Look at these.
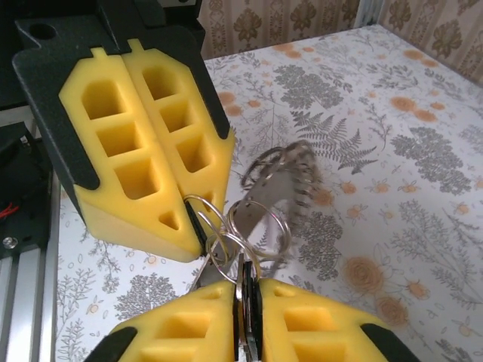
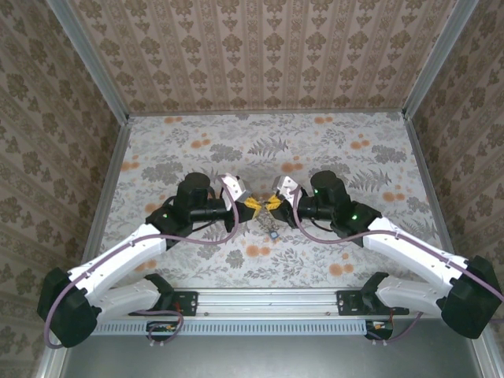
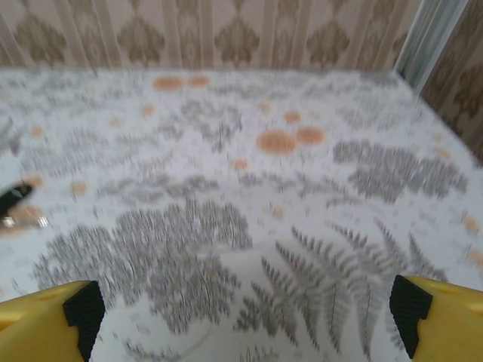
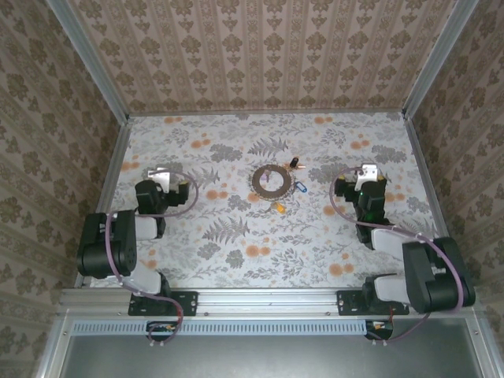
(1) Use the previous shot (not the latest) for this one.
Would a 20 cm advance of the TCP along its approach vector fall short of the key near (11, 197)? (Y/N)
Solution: N
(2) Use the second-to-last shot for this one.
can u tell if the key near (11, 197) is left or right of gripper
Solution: left
